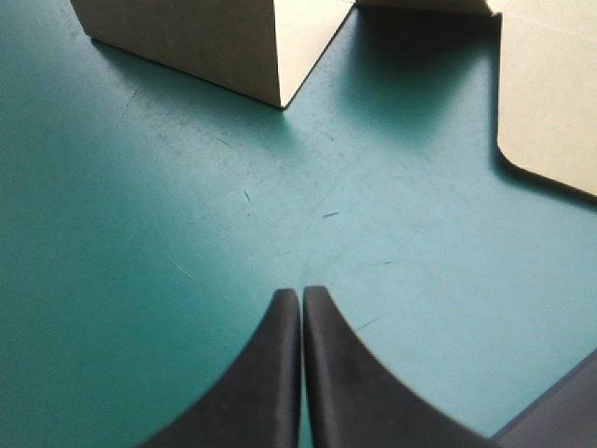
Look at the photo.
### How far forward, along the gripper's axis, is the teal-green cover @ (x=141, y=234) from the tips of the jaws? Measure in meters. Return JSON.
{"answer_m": 0.147}

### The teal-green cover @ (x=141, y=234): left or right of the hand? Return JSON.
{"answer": "left"}

